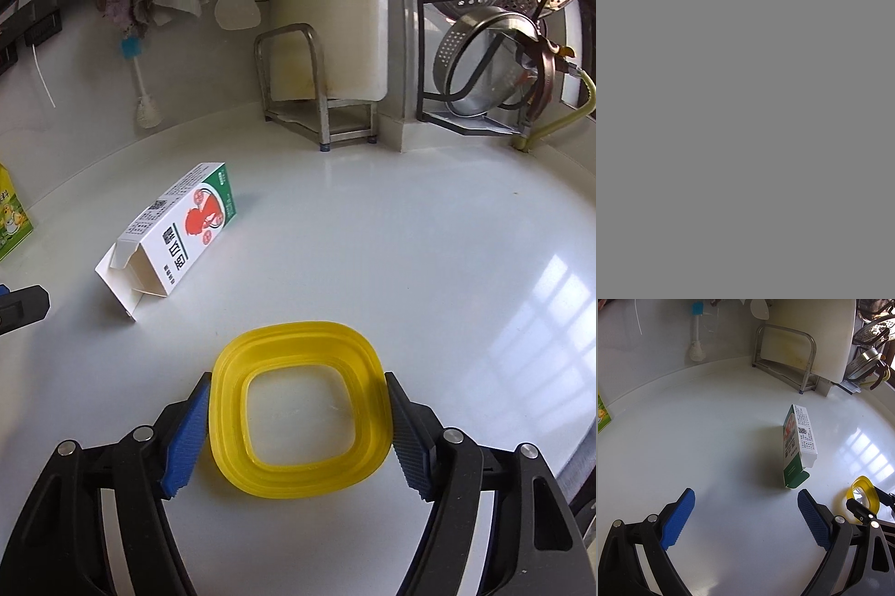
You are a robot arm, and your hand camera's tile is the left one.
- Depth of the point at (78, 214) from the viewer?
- ~31.3cm
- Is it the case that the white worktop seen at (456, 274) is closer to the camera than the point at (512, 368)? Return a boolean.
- false
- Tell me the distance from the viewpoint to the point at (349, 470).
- ~8.6cm
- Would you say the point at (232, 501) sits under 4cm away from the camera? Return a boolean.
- false
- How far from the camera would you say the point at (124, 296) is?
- ~15.4cm
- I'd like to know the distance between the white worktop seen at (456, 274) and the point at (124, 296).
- ~21.6cm
